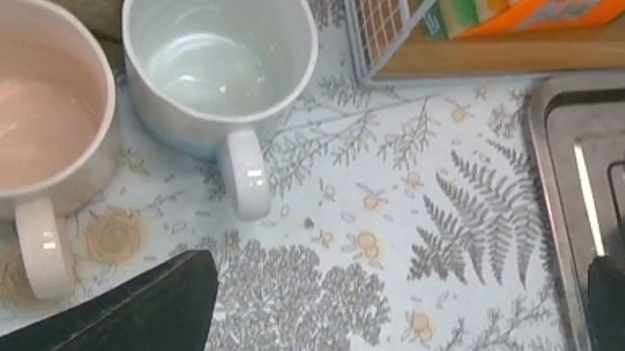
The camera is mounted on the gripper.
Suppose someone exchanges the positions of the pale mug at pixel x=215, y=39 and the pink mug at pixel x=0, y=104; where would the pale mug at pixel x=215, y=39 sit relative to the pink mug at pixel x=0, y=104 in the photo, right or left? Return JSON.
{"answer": "left"}

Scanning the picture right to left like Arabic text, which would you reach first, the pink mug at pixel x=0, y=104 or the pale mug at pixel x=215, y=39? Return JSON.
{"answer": "the pale mug"}

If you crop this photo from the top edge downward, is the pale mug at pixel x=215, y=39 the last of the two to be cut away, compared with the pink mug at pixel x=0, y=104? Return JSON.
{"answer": "no"}

